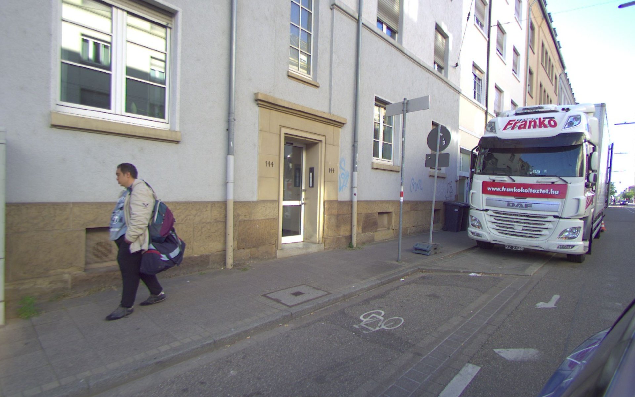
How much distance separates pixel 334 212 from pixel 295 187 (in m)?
1.46

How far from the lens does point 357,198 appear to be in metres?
8.40

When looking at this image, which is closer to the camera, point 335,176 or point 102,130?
point 102,130

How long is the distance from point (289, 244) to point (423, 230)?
605 centimetres

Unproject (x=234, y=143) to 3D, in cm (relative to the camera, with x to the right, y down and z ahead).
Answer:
(-135, -84, 566)

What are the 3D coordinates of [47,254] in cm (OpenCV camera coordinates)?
(-308, 67, 380)

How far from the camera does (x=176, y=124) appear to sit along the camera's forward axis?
490cm

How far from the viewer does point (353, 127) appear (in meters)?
8.15

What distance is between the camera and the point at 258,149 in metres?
6.03

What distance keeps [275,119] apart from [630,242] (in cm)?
1285

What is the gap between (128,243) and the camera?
3415 millimetres

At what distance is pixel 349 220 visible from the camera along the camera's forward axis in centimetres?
806

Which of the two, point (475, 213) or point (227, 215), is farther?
point (475, 213)

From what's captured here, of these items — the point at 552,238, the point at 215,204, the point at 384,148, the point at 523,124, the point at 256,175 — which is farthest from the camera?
the point at 384,148

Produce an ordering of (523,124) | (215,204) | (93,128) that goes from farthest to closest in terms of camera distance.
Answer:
1. (523,124)
2. (215,204)
3. (93,128)

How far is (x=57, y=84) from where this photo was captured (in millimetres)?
4237

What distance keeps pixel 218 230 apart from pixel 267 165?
1.49m

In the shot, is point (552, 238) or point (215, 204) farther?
point (552, 238)

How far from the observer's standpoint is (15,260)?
359 cm

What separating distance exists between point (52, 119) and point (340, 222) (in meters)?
5.64

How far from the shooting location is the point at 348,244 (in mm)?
8063

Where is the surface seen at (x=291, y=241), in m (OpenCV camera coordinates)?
(-0.49, 1.00, 7.29)

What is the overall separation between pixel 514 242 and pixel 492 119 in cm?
305
